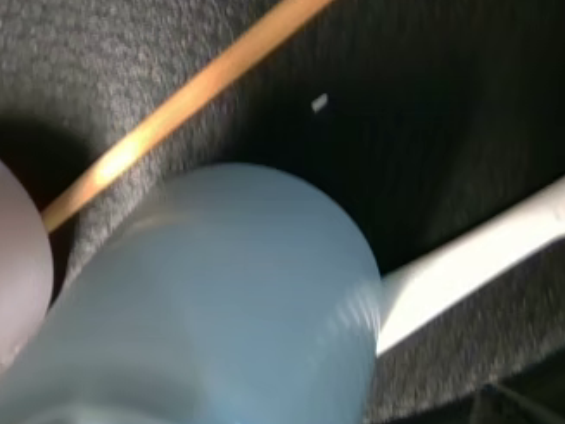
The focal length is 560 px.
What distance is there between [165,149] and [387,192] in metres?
0.058

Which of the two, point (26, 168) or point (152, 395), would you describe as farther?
point (26, 168)

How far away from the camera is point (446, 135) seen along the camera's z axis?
0.145m

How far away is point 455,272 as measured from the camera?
0.153 m

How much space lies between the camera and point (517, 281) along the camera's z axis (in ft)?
0.510

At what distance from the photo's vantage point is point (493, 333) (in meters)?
0.160

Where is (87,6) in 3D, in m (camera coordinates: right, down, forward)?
(-0.049, -0.052, 0.136)

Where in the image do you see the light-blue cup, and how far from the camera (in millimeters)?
[194, 355], 86 millimeters

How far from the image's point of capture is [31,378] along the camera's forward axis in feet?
0.269

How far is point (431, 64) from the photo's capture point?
0.460ft

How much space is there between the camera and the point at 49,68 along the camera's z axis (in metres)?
0.140

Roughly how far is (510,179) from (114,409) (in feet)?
0.367

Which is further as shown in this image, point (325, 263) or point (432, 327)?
point (432, 327)

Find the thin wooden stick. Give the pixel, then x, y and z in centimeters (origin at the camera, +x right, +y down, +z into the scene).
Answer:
(228, 66), at (-1.4, -3.6, 13.9)

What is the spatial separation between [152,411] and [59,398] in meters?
0.015

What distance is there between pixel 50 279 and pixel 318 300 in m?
0.082

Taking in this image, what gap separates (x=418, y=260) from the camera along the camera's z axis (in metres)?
0.154

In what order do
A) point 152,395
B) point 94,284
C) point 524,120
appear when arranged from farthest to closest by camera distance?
point 524,120
point 94,284
point 152,395

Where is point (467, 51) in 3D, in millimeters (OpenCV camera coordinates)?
(42, -37, 139)
